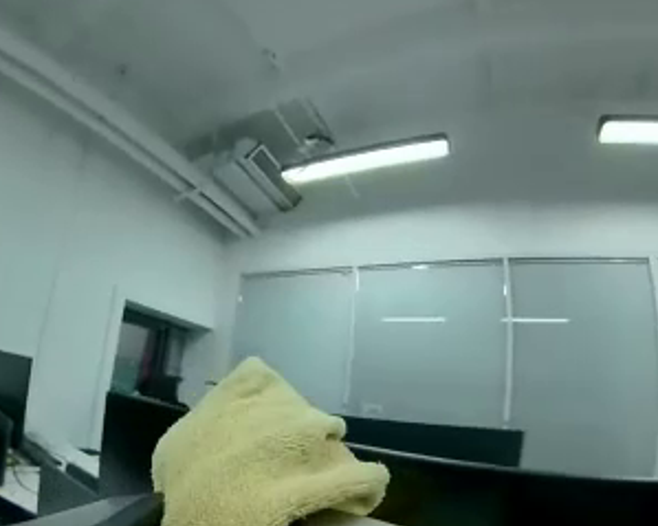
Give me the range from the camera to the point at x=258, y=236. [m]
3.440 metres
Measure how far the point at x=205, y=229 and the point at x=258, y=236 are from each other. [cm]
55.1 centimetres
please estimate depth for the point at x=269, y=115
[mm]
2907 millimetres
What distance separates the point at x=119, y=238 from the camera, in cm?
221.6 centimetres
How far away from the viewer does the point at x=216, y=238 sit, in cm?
339.0 centimetres
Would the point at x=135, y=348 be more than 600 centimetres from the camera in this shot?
no
